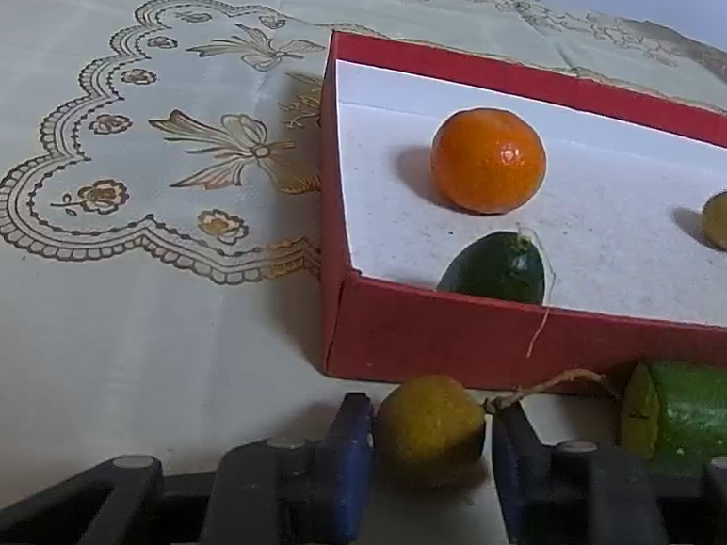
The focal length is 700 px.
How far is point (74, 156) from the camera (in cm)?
23.4
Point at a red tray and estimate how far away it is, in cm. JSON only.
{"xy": [458, 341], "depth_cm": 17.5}
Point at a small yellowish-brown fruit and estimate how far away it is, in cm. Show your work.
Position in the image: (429, 430)
Edges: (428, 491), (432, 375)
Apparent span = sqrt((432 - 428)^2 + (491 - 375)^2) = 116 px
True span ≈ 2.5 cm
Distance from the camera = focal length * true span / apparent span = 700 * 2.5 / 116 = 15.1 cm
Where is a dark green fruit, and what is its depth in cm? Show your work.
Position in the image: (495, 267)
Edges: (455, 257), (546, 271)
Apparent span = sqrt((546 - 455)^2 + (271 - 257)^2) = 92 px
True span ≈ 2.5 cm
Distance from the camera = focal length * true span / apparent span = 700 * 2.5 / 92 = 19.0 cm
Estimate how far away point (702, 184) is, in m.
0.360
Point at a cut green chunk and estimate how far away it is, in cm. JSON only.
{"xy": [693, 423], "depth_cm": 16.6}
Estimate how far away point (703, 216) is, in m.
0.305
